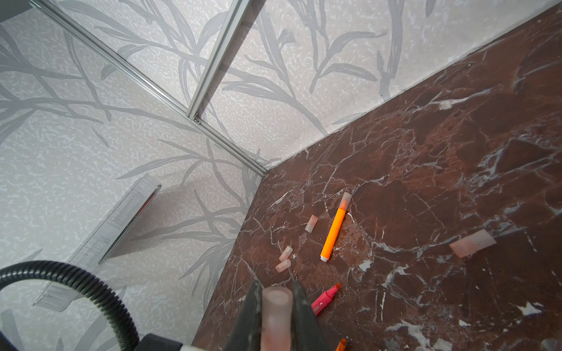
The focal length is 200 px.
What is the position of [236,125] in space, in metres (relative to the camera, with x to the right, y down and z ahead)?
(-0.153, -0.194, 0.802)

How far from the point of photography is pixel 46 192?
0.558 m

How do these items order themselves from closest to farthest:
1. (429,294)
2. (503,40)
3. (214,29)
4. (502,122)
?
(429,294) < (502,122) < (503,40) < (214,29)

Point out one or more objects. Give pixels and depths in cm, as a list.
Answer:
- pale pen cap [275,306]: 7.4 cm
- capped orange pen [334,231]: 37.6 cm

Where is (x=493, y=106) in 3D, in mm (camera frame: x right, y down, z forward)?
(312, -93, 280)

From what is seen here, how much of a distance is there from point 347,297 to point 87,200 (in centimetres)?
75.1

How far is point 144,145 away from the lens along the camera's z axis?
2.374ft

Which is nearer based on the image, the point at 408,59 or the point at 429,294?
the point at 429,294

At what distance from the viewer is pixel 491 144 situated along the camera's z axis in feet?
0.845

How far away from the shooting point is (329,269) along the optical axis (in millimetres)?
352

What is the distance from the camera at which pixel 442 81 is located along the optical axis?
1.234 ft

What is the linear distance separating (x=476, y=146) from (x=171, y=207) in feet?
2.647

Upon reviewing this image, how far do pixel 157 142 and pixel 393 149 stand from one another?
30.36 inches

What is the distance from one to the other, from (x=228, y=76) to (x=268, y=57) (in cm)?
15.9

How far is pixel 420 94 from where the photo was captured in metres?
0.404

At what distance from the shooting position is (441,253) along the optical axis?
0.238 m

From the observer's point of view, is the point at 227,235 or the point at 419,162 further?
the point at 227,235

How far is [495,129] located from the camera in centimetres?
26.3
